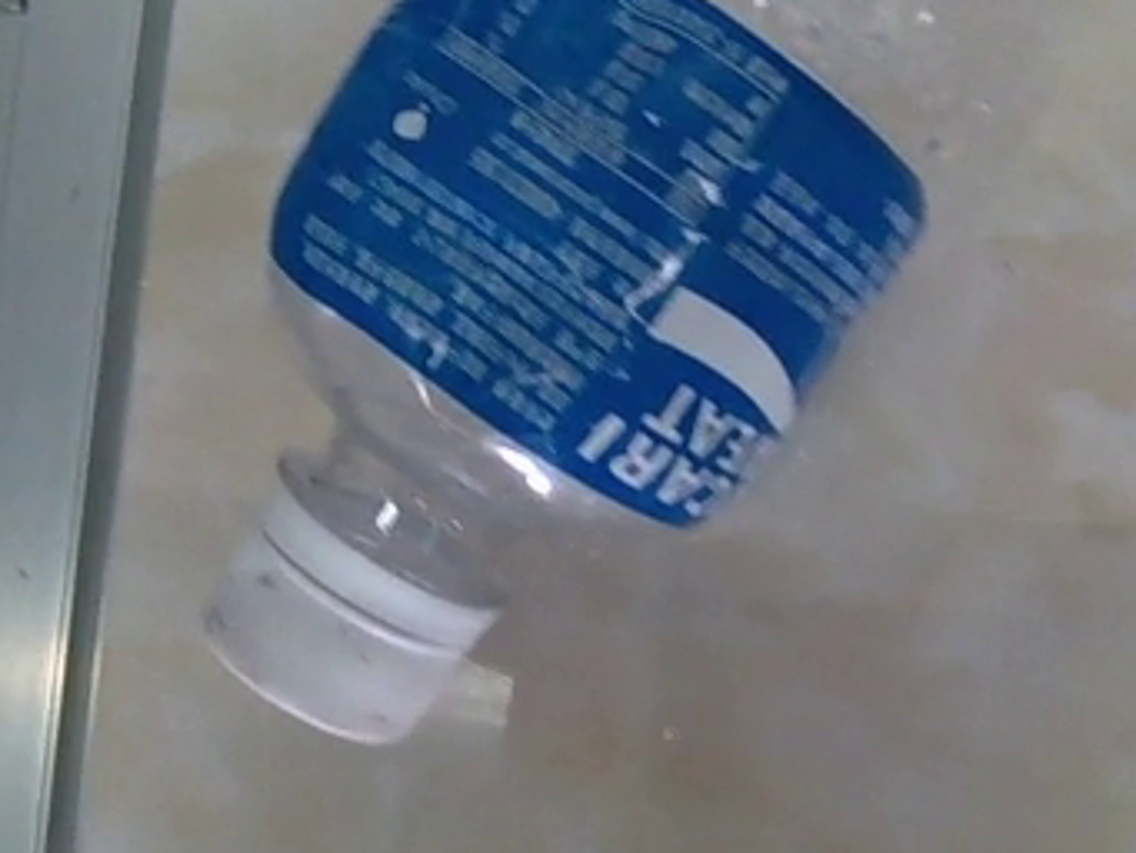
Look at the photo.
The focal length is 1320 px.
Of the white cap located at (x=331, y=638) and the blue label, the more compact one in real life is the white cap.
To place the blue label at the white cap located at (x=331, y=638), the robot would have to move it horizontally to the left in the image.
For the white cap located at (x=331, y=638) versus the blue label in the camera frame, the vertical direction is down.
